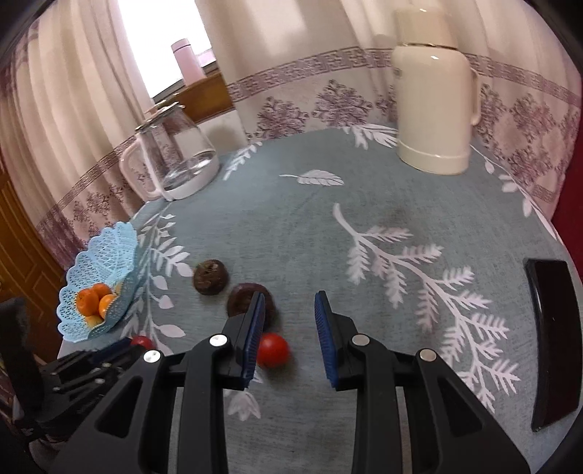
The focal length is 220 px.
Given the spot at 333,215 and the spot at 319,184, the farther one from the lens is the spot at 319,184.
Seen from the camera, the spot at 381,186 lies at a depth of 26.7cm.
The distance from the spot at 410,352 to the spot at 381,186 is 20.6cm.
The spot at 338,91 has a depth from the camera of 42.4cm.
